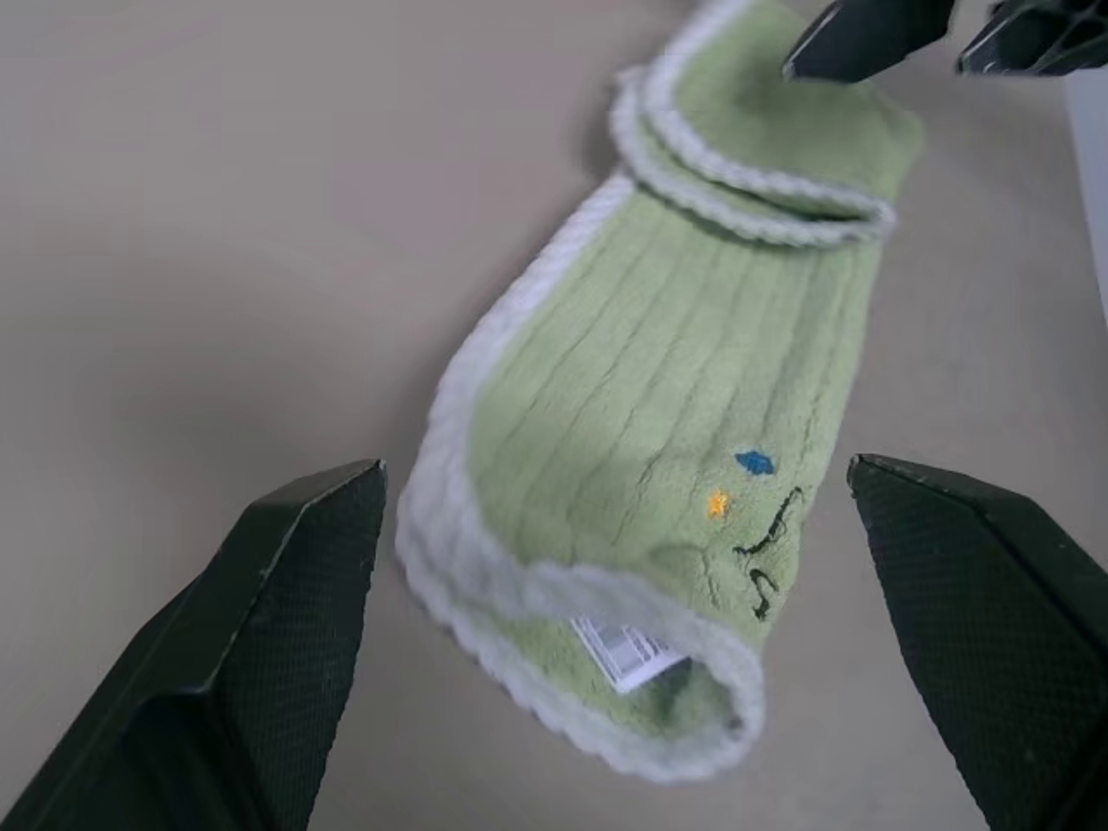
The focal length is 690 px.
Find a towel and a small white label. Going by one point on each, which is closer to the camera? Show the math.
Towel: pixel (632, 425), depth ≈ 18.8 cm
Small white label: pixel (629, 657), depth ≈ 15.5 cm
Depths: 15.5 < 18.8
Answer: small white label
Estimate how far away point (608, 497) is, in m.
0.17
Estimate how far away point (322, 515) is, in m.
0.08
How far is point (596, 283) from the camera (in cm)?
21.5
